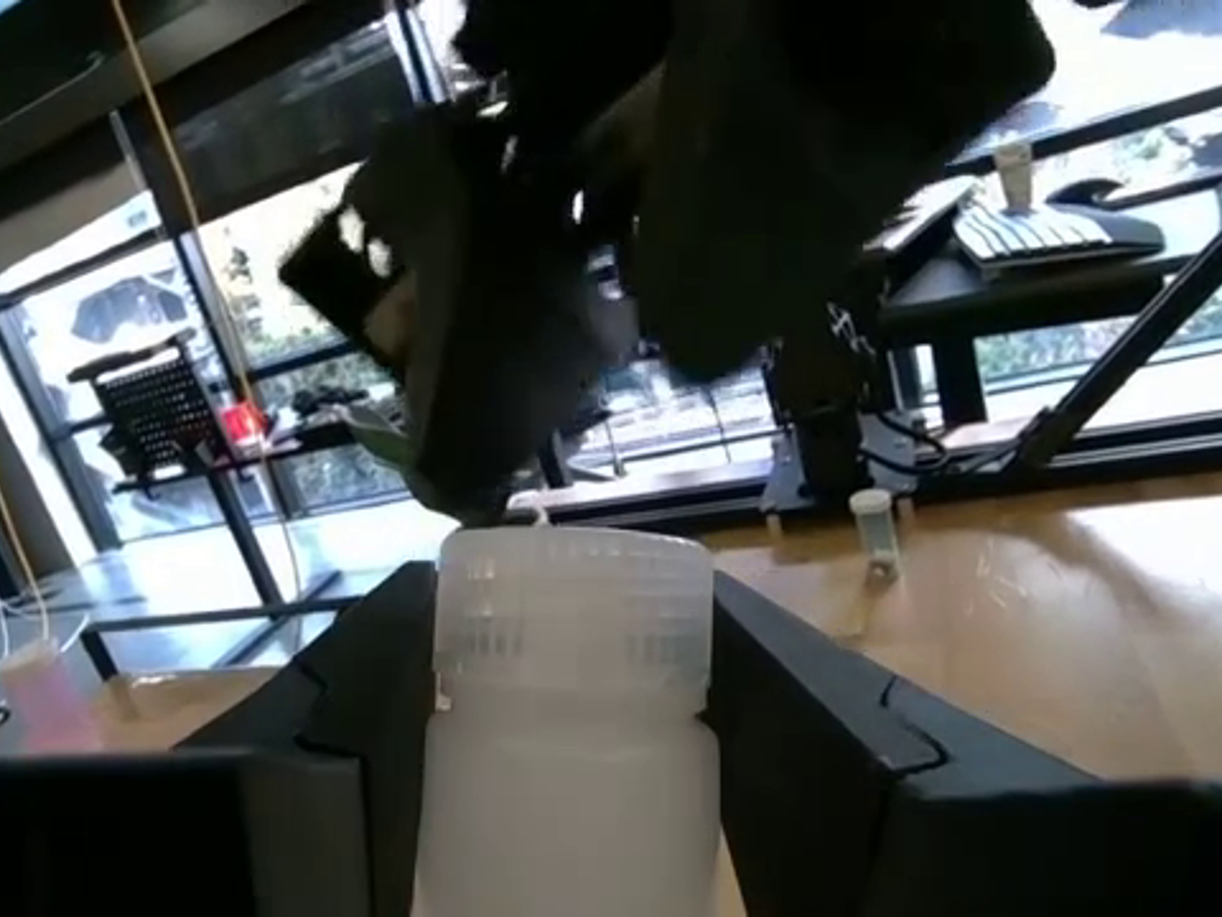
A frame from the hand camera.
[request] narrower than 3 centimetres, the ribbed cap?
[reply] yep
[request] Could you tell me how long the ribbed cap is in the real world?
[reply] The length of the ribbed cap is about 3.0 centimetres.
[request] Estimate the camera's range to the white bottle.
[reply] Looking through the camera, the white bottle is about 8.3 centimetres away.
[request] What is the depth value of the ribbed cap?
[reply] The distance between the lens and the ribbed cap is 8.6 centimetres.
